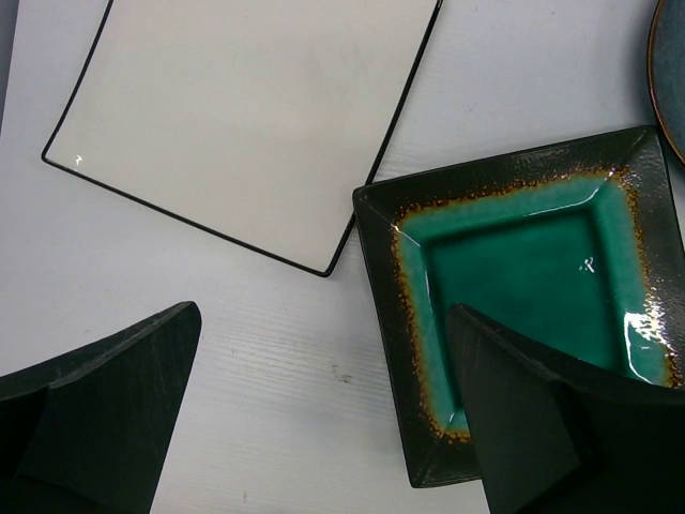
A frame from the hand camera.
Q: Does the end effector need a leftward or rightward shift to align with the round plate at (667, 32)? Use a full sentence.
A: The side of the gripper that the round plate at (667, 32) is on is the right.
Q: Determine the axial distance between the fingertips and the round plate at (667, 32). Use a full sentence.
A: Measured along the approach axis, the fingertips are short of the round plate at (667, 32) by 203 millimeters.
